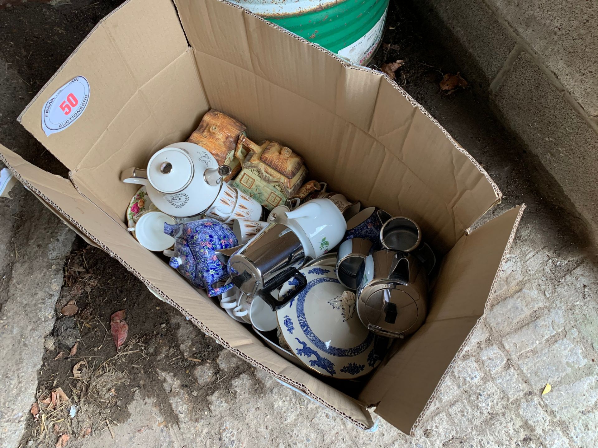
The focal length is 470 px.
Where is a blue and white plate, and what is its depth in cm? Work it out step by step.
Pixel: (326, 327)
Edge pixels: (300, 269), (354, 377)
Apparent size = √((354 − 300)² + (377 − 269)²) = 121 px
Real size ≈ 23.5 cm
Depth = focal length × real size / apparent size = 470 × 23.5 / 121 = 91.3 cm
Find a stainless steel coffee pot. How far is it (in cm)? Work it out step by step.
Pixel: (392, 294)
Edge pixels: (392, 337), (393, 250)
Apparent size = √((393 − 392)² + (337 − 250)²) = 87 px
Real size ≈ 16.2 cm
Depth = focal length × real size / apparent size = 470 × 16.2 / 87 = 87.5 cm
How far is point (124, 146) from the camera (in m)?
0.996
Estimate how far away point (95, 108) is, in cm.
90.1
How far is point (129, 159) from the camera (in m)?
1.019
